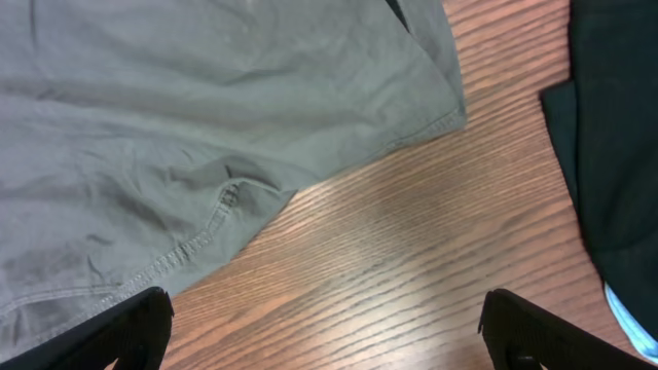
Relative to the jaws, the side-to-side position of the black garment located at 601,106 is eighteen centimetres to the right.
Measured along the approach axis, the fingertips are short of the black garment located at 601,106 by fifteen centimetres.
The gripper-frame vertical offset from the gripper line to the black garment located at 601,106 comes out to three centimetres up.
